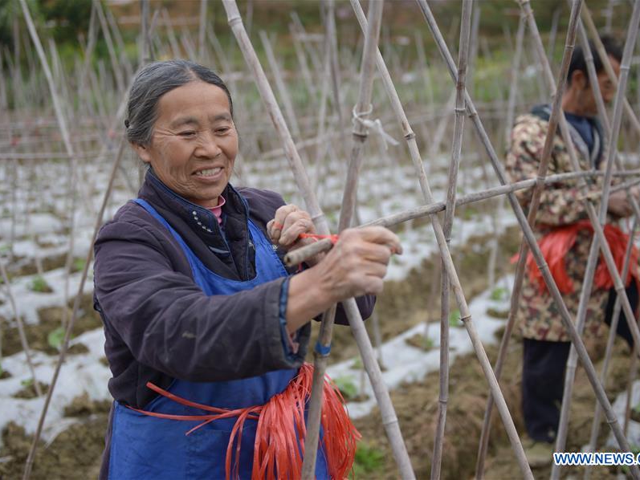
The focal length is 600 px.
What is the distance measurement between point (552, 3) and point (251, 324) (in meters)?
24.4

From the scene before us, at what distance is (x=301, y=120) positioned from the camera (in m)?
7.97

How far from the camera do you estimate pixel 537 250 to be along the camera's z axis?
4.38 feet

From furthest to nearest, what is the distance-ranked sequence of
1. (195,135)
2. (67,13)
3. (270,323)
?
(67,13), (195,135), (270,323)

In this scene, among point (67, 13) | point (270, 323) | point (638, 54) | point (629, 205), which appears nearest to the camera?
point (270, 323)

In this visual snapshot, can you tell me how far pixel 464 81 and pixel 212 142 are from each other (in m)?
0.50

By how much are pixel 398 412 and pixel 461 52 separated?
2.13m

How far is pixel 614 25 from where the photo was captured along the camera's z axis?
57.4 feet

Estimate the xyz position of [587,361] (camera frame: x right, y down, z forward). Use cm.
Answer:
(60, 27, 134)

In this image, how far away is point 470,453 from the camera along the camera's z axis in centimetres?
276

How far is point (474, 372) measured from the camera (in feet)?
11.2

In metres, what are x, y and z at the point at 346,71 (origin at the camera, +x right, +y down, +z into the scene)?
(0.40, -2.53, 9.03)

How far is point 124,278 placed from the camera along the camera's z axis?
94cm

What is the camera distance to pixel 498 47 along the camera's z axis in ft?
70.7

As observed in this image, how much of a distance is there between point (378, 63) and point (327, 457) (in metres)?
0.81

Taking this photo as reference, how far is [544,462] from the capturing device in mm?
2538

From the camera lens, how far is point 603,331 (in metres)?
3.70

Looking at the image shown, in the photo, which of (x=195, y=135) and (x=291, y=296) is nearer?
(x=291, y=296)

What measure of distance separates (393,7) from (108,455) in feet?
80.7

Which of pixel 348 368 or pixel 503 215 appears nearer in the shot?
pixel 348 368

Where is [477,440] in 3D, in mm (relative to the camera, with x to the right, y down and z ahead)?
(735, 936, 2816)

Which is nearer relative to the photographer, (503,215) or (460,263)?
(460,263)

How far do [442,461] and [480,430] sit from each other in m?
0.31
